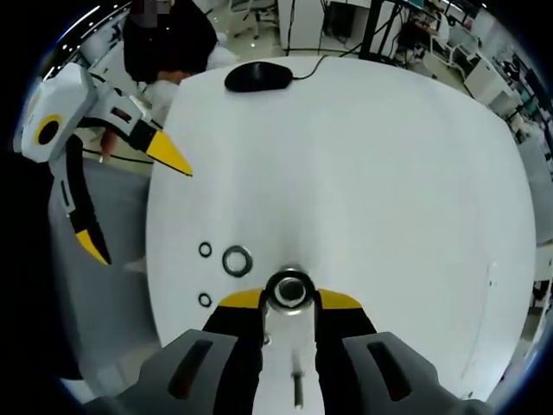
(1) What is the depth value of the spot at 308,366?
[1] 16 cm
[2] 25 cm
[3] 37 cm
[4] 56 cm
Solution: [1] 16 cm
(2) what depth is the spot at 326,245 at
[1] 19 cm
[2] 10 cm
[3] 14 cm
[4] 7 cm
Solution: [1] 19 cm
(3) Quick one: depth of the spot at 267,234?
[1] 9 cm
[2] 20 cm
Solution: [2] 20 cm
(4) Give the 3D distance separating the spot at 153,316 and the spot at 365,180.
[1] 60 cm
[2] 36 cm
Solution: [2] 36 cm
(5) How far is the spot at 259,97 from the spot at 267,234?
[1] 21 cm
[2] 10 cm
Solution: [1] 21 cm
